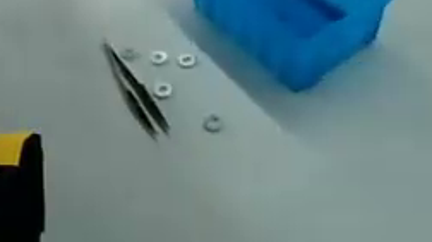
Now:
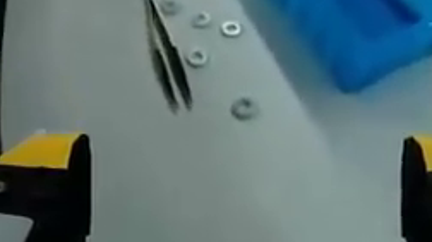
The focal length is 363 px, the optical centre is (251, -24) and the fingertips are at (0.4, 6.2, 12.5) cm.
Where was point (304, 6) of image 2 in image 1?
[245, 28]
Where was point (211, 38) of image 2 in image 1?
[171, 72]
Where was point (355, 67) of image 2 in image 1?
[301, 70]
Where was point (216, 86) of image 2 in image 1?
[185, 110]
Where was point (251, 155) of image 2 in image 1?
[227, 161]
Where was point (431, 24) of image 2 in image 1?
[360, 19]
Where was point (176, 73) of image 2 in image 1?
[149, 107]
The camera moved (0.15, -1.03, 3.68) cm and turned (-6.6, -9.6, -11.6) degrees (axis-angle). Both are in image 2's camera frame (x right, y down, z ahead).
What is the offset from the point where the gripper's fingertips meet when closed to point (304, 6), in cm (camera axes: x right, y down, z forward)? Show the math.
Same point in image 1: (245, 28)
Lens distortion: small
With the camera's turn undone = (245, 28) rotated by (6.6, 9.6, 11.6) degrees = (299, -10)
Shift in y = -10 − 6 = -16 px
Pixels from centre = -10 − (-24) = 14 px
Depth = (focal length × move down − pixels from centre × move ahead) / shift = (363 × (-1.03) − 14 × 3.68) / (-16) = (-373.89 − 51.52) / (-16) = -425.41 / (-16) = 26.6 cm
Right of the camera = (x − centre x) × depth / focal length = (304 − 251) × 26.6 / 363 = 3.9 cm
Down from the camera = (y − centre y) × depth / focal length = (6 − (-24)) × 26.6 / 363 = 2.2 cm
Offset = (right, down, depth) − fingertips = (3.9, 2.2, 26.6) − (0.4, 6.2, 12.5) = (3.5, -4.0, 14.1) cm
Between the fingers? no
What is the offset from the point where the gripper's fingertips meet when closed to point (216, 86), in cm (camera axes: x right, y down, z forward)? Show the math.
Same point in image 1: (185, 110)
Lens distortion: too large to triangulate
Depth ≈ 23.2 cm
Right of the camera ≈ -2.3 cm
Down from the camera ≈ 7.3 cm
Offset = (right, down, depth) − fingertips = (-2.3, 7.3, 23.2) − (0.4, 6.2, 12.5) = (-2.7, 1.1, 10.7) cm
Between the fingers? no
